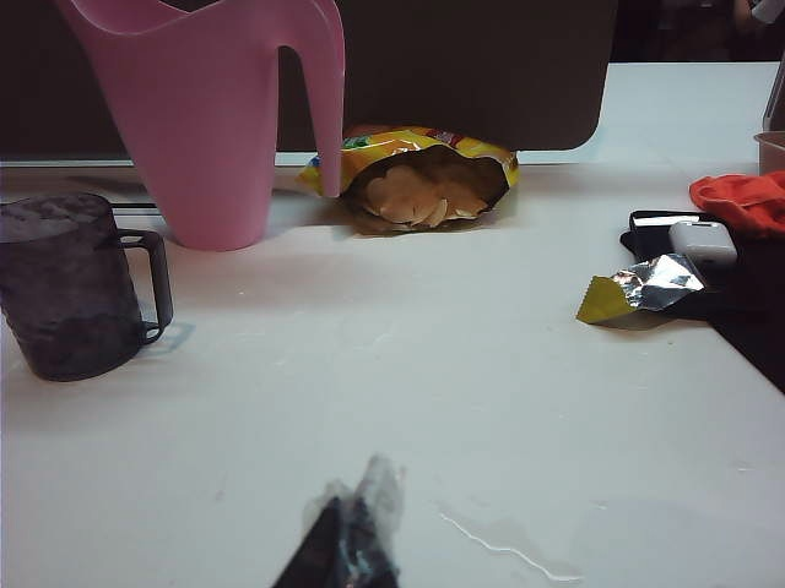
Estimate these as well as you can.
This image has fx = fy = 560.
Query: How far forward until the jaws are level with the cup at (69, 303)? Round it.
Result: 8 in
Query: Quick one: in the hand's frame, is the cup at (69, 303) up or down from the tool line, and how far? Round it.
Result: Down: 4 in
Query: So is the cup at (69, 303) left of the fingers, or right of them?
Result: Left
